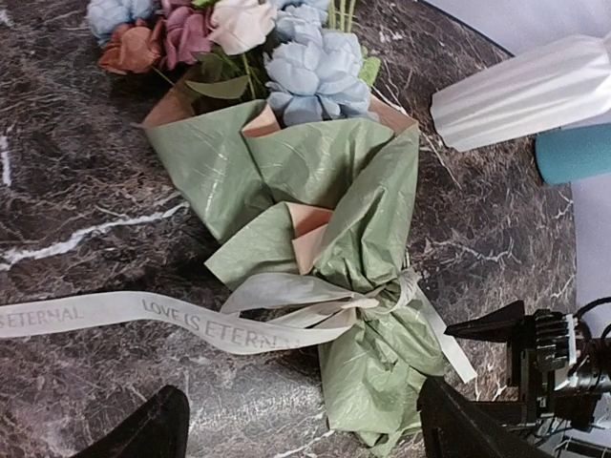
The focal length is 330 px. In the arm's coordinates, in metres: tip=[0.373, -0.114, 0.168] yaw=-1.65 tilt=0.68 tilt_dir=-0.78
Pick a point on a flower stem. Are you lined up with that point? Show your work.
Flower stem: pixel (244, 59)
Where the gripper would land if it went straight down: (223, 336)
Gap right in the picture ≈ 0.010 m
Gap up in the picture ≈ 0.177 m
Picture right, in the arm's axes = (cos(yaw), sin(yaw)) = (cos(-1.65), sin(-1.65)) = (-0.079, -0.997)
Picture up, in the arm's axes = (-sin(yaw), cos(yaw)) = (0.997, -0.079)
Move = gap right × picture right + gap up × picture up = 0.010 × (-0.079, -0.997) + 0.177 × (0.997, -0.079) = (0.176, -0.024) m
New position = tip + move = (0.373, -0.114) + (0.176, -0.024) = (0.549, -0.138) m
Length of the move = √(0.176² + (-0.024)²) = 0.178 m
Lined up (within 0.02 m)? 0.178 ≥ 0.02, so no
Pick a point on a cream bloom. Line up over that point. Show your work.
Cream bloom: pixel (242, 23)
Where the gripper would land if it went straight down: (223, 336)
Gap right in the picture ≈ -0.001 m
Gap up in the picture ≈ 0.187 m
Picture right, in the arm's axes = (cos(yaw), sin(yaw)) = (cos(-1.65), sin(-1.65)) = (-0.079, -0.997)
Picture up, in the arm's axes = (-sin(yaw), cos(yaw)) = (0.997, -0.079)
Move = gap right × picture right + gap up × picture up = -0.001 × (-0.079, -0.997) + 0.187 × (0.997, -0.079) = (0.187, -0.014) m
New position = tip + move = (0.373, -0.114) + (0.187, -0.014) = (0.560, -0.128) m
Length of the move = √(0.187² + (-0.014)²) = 0.188 m
Lined up to begin with (within 0.02 m)? 0.188 ≥ 0.02, so no
